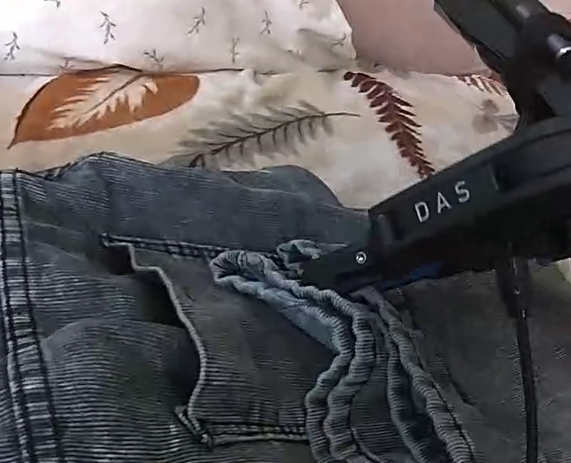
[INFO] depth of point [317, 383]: 6.5 in.
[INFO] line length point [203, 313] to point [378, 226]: 2.6 in.
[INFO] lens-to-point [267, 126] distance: 15.2 in.
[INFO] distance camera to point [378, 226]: 5.9 in.
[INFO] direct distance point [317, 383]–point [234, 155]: 8.3 in.
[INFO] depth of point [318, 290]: 7.3 in.
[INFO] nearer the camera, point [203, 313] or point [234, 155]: Point [203, 313].
